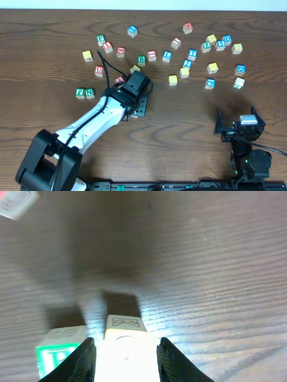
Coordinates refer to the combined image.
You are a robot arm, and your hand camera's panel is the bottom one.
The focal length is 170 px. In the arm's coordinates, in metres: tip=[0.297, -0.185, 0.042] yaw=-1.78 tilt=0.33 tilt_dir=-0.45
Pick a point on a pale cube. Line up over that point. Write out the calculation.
Pale cube: at (124, 327)
Spot straight below the gripper: (121, 332)
Error right in the image ≈ 0.003 m
Error up in the image ≈ 0.001 m
Image right, in the arm's axes = (cos(yaw), sin(yaw)) = (cos(-1.78), sin(-1.78)) = (-0.208, -0.978)
Image up, in the arm's axes = (-sin(yaw), cos(yaw)) = (0.978, -0.208)
Move = error right * image right + error up * image up = 0.003 * (-0.208, -0.978) + 0.001 * (0.978, -0.208) = (0.000, -0.003) m
Goal = tip + move = (0.297, -0.185) + (0.000, -0.003) = (0.297, -0.188) m
Distance to move = sqrt(0.000^2 + (-0.003)^2) = 0.003 m
Lined up before moving (within 0.02 m)? 0.003 < 0.02, so yes
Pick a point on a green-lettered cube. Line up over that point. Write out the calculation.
Green-lettered cube: at (57, 353)
Spot straight below the gripper: (121, 332)
Error right in the image ≈ -0.043 m
Error up in the image ≈ -0.016 m
Image right, in the arm's axes = (cos(yaw), sin(yaw)) = (cos(-1.78), sin(-1.78)) = (-0.208, -0.978)
Image up, in the arm's axes = (-sin(yaw), cos(yaw)) = (0.978, -0.208)
Move = error right * image right + error up * image up = -0.043 * (-0.208, -0.978) + (-0.016) * (0.978, -0.208) = (-0.007, 0.045) m
Goal = tip + move = (0.297, -0.185) + (-0.007, 0.045) = (0.290, -0.140) m
Distance to move = sqrt((-0.007)^2 + 0.045^2) = 0.046 m
Lined up before moving (within 0.02 m)? 0.046 >= 0.02, so no
